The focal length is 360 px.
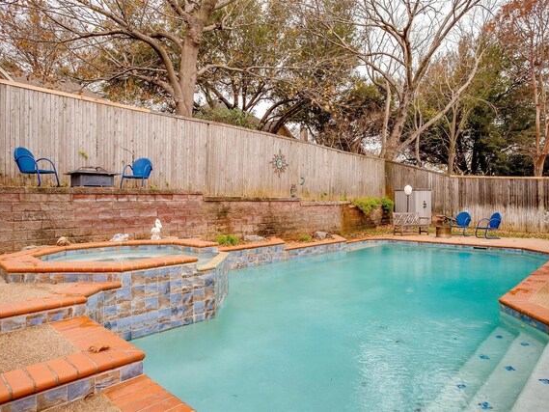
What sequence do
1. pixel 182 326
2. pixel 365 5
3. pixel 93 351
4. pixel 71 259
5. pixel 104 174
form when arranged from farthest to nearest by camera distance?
pixel 365 5 → pixel 104 174 → pixel 71 259 → pixel 182 326 → pixel 93 351

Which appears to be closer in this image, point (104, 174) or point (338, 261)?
point (104, 174)

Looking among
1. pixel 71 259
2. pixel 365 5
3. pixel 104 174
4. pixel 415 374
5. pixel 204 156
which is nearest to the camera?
pixel 415 374

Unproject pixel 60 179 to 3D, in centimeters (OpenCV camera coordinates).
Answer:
(-323, -39, 543)

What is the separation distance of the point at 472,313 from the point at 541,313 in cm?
105

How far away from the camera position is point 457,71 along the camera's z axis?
52.4 ft

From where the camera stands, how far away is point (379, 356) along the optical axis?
10.6ft

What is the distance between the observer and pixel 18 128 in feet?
16.5

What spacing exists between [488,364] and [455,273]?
3.85 metres

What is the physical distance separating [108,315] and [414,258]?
6661 mm

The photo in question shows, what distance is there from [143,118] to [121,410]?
5.51 m

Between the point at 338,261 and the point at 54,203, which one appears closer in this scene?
the point at 54,203

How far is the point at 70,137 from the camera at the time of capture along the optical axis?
553cm

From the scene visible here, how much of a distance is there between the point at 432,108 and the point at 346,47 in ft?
22.9

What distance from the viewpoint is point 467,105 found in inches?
643

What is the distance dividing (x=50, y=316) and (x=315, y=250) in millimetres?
6043

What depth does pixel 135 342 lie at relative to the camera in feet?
10.9

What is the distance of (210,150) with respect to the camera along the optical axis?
7346mm

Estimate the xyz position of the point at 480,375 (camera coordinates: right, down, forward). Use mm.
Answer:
(1610, 1324, 2815)

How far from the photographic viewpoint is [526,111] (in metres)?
16.7

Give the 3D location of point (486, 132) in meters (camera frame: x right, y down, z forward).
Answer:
(10.26, -3.55, 17.45)

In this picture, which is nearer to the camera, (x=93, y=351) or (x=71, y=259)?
(x=93, y=351)

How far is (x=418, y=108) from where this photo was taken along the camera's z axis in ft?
55.0
